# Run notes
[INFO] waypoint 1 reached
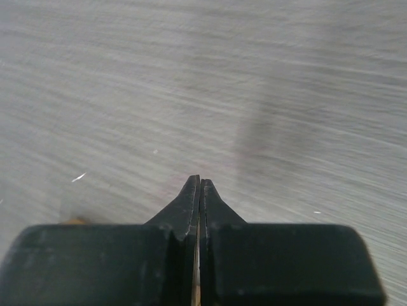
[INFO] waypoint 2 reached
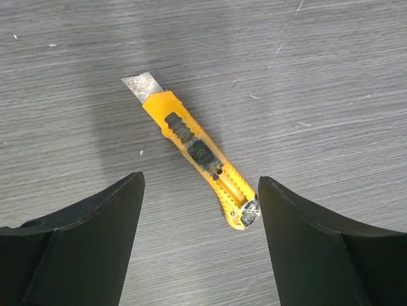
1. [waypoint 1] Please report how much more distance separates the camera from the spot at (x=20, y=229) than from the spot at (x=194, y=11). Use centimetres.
13.1
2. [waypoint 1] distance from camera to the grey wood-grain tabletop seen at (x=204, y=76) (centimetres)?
21.9
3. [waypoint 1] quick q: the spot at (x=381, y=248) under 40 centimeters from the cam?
Yes
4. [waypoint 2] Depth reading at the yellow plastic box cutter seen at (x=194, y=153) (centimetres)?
18.2
